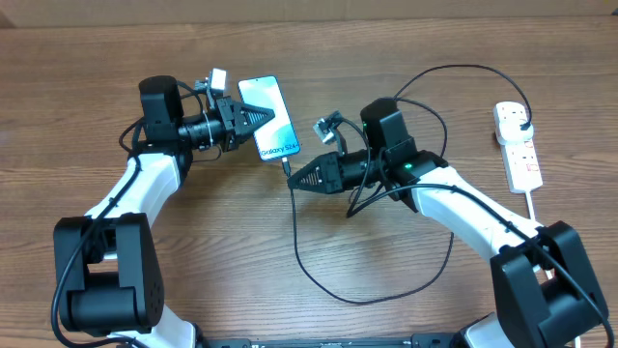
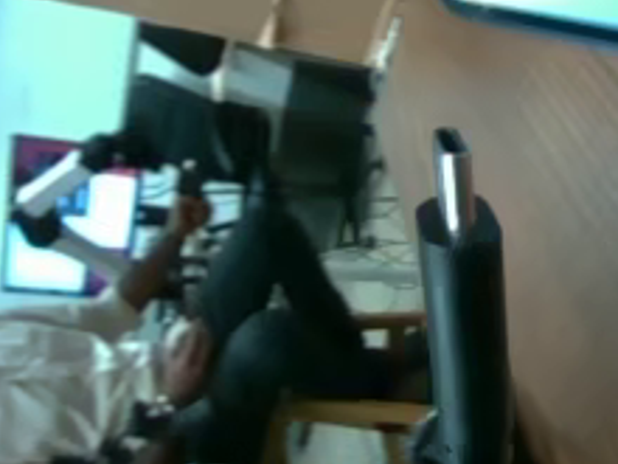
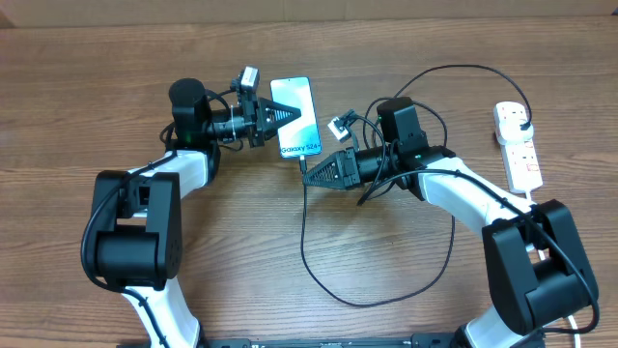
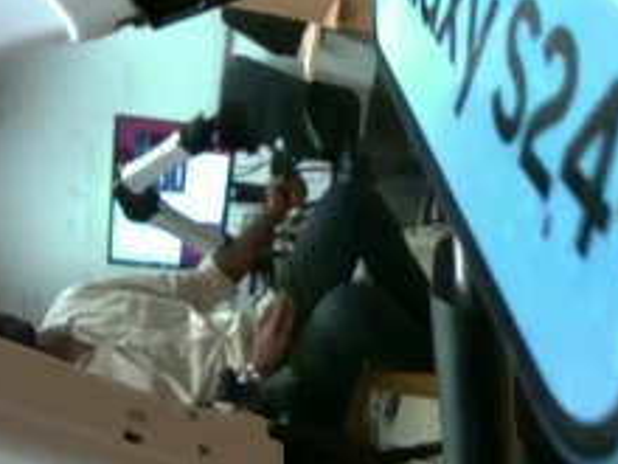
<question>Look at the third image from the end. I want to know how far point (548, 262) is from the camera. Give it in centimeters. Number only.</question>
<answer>47.7</answer>
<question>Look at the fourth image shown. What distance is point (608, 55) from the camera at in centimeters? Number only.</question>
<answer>4.2</answer>
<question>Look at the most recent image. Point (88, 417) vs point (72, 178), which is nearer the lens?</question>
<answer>point (88, 417)</answer>
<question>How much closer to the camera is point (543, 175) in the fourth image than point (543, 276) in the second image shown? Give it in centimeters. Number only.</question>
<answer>43.6</answer>
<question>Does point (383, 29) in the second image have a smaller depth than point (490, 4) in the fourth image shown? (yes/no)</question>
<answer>no</answer>
